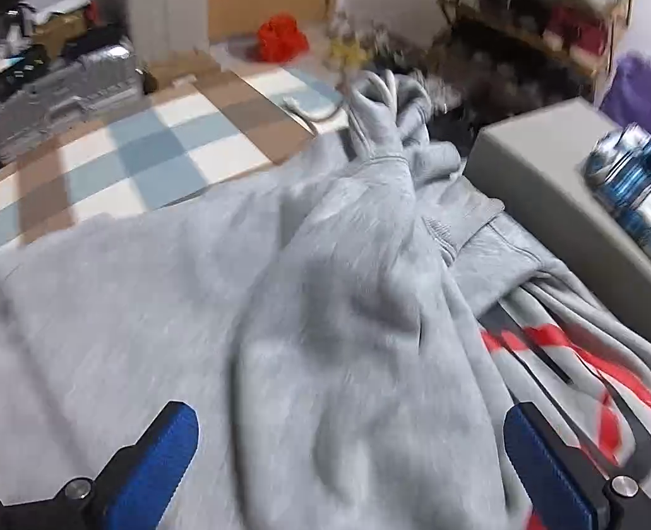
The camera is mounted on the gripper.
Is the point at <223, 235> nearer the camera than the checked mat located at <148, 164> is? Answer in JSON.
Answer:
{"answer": true}
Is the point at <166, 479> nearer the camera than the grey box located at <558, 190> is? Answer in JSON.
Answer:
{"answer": true}
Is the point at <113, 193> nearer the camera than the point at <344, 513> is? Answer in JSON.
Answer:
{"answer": false}
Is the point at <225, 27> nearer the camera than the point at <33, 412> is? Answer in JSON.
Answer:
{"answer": false}
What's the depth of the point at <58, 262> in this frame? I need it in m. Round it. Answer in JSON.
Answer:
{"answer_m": 0.22}
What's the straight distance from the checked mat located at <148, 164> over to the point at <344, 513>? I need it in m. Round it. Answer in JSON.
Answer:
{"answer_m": 0.29}
